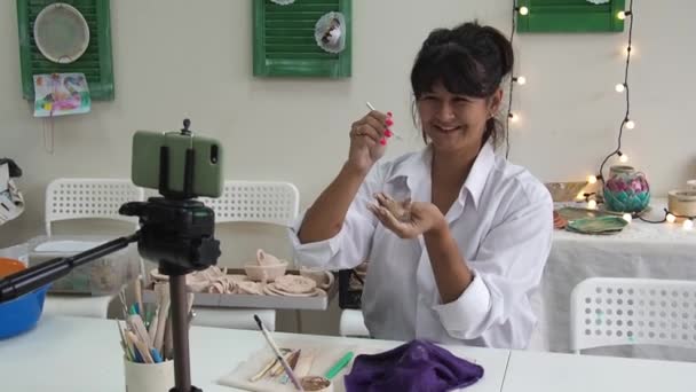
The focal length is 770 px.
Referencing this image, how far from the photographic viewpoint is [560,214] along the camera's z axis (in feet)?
8.38

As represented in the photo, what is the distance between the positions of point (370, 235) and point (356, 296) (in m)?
0.86

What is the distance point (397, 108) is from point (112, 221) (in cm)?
126

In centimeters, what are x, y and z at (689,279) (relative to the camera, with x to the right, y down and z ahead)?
(101, 24, 228)

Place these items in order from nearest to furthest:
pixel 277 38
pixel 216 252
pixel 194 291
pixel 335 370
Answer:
1. pixel 216 252
2. pixel 335 370
3. pixel 194 291
4. pixel 277 38

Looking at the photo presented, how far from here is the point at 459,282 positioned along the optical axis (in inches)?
57.0

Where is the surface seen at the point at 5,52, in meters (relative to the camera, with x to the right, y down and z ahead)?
(-1.38, -0.58, 3.11)

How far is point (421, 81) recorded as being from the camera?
159 cm

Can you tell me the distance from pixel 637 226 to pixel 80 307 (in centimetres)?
177

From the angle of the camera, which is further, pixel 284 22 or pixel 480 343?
pixel 284 22

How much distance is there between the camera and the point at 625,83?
8.80 feet

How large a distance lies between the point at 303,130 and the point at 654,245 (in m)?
1.33

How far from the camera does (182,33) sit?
9.80 ft

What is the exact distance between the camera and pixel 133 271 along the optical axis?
8.64ft

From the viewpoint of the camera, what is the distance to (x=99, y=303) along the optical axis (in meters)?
2.46

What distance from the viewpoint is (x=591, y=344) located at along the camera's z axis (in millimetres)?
1697

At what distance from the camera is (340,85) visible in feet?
9.51

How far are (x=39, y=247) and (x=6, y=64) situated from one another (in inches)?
39.8

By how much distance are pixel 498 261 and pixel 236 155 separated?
5.55 ft

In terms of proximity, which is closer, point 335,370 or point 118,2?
point 335,370

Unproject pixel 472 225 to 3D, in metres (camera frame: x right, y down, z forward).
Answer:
(0.26, 0.06, 1.65)

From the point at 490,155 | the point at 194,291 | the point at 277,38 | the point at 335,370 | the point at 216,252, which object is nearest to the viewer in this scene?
the point at 216,252

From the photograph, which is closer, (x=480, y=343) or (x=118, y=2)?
(x=480, y=343)
